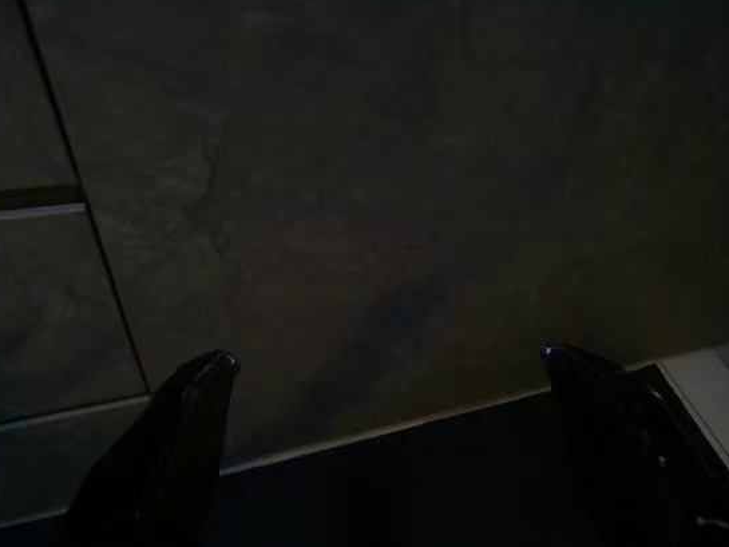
The camera sees point 62,95 at a depth of 23.8 cm.
Point 129,24 and point 217,220 are 12.8 cm apart.
Point 405,233 lies at roughly 39.8 cm from the camera.
In this image, the depth of point 284,126 is roughly 28.9 cm.
The distance from the camera to point 217,220 comes out to 32.8 cm.
